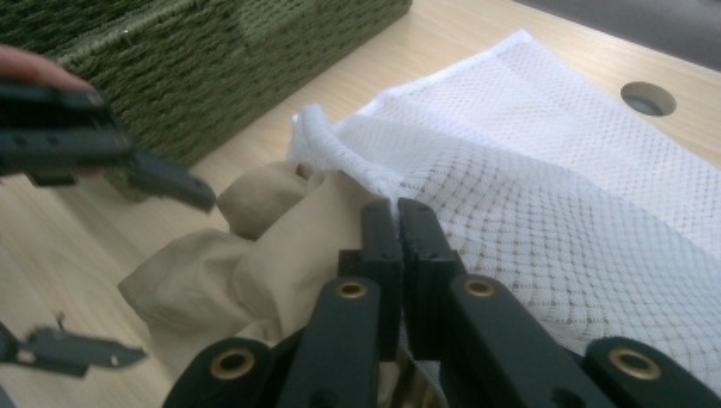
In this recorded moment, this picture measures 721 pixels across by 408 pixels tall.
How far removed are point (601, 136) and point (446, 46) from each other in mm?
182

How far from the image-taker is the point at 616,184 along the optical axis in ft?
0.975

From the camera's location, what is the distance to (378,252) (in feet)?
0.266

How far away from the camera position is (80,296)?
26.2cm

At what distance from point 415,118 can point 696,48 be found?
1.855 m

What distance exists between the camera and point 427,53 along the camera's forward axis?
39.8cm

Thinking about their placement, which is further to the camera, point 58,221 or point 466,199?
point 58,221

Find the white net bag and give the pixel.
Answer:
(545,179)

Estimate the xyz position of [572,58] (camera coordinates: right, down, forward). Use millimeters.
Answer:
(226, -154, 390)

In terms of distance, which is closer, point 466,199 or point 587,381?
point 587,381

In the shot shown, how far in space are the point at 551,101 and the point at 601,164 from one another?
0.078m

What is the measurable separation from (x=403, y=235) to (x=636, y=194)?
0.949ft

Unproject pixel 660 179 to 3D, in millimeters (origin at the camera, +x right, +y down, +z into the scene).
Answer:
(245, -20, 299)

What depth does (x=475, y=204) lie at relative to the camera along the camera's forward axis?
0.528 feet

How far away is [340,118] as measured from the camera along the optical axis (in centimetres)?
34.9

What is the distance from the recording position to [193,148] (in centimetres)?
31.5

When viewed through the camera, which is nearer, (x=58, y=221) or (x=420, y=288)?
(x=420, y=288)

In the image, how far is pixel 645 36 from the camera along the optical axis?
61.37 inches
